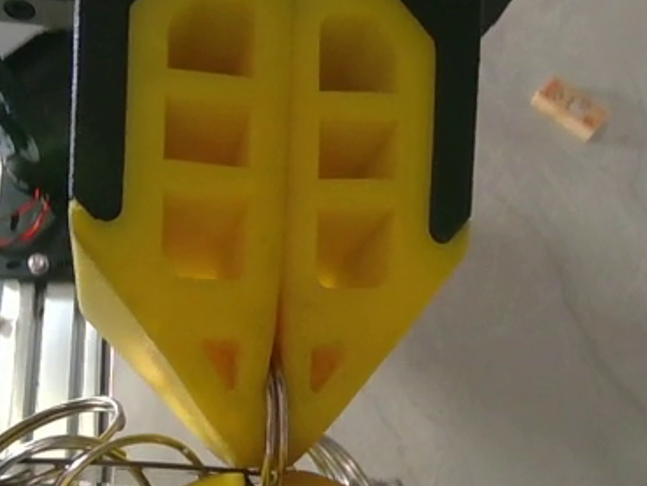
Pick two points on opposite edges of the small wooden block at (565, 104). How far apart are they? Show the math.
Real size: about 6.2 cm
Edges: (541, 87), (600, 128)
Size in pixels = sqrt((600 - 541)^2 + (128 - 87)^2) = 72 px
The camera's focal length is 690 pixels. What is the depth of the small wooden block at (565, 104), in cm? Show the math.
Depth = focal length * real size / size in pixels = 690 * 6.2 / 72 = 59.4 cm
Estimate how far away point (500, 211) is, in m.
0.57
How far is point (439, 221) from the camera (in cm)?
8.7
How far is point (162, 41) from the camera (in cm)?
7.9
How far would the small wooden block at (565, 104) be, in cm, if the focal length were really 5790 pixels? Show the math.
Depth = focal length * real size / size in pixels = 5790 * 6.2 / 72 = 498.6 cm
